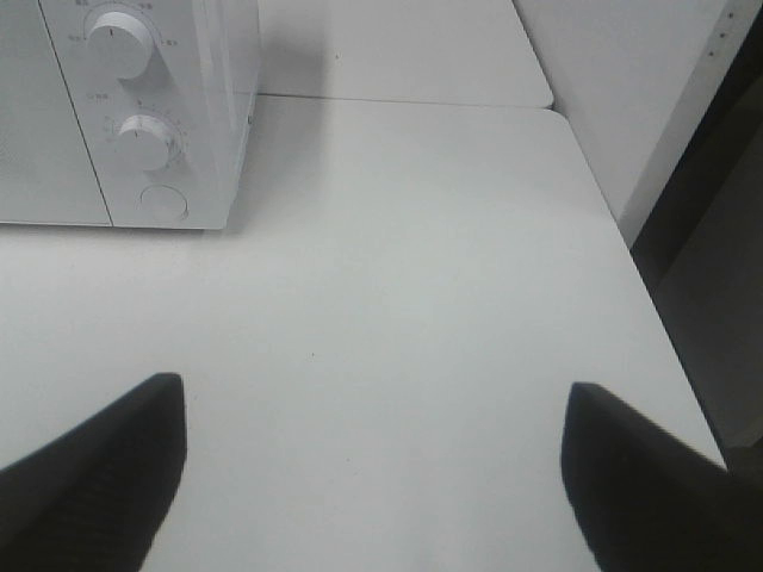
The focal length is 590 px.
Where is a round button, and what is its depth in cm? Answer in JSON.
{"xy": [121, 41], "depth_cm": 36.8}
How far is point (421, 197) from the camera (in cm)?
57.4
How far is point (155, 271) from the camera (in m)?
0.484
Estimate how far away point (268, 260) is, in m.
0.501
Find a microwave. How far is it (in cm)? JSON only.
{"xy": [128, 95], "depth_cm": 41.1}
